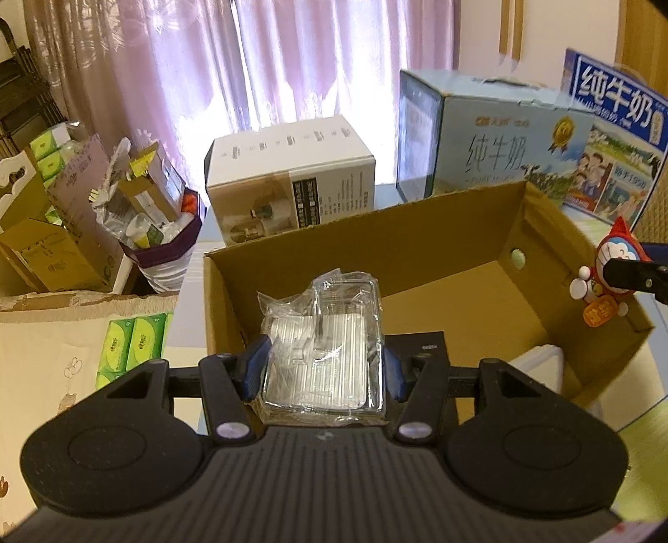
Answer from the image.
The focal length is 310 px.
(1) Estimate how far from the lens pixel (247,66) is. I need it in inches. Answer in JSON.
Solution: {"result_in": 38.7}
(2) Of the two, pixel (378,262) and pixel (191,54), which is closest to the camera? Answer in JSON.
Solution: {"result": "pixel (378,262)"}
(3) How far is pixel (204,282) from me, looking through this camera, in inches? Answer in JSON.
Solution: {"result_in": 8.4}
(4) Work out how far pixel (175,124) is from pixel (191,54). I need it in inches. Answer in JSON.
Solution: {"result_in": 12.7}
(5) How much depth separates pixel (556,300) from pixel (175,124), in inches? Answer in JSON.
Solution: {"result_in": 34.0}
